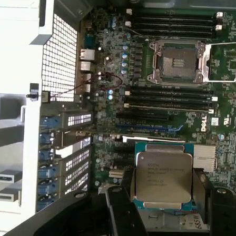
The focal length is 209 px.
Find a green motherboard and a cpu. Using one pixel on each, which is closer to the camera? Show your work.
Green motherboard: at (232, 119), depth ≈ 35.3 cm
Cpu: at (163, 177), depth ≈ 16.0 cm
Comparison: 16.0 < 35.3
Closer: cpu
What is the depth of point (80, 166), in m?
0.329
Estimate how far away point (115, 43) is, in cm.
36.1
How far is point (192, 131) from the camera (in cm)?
35.8
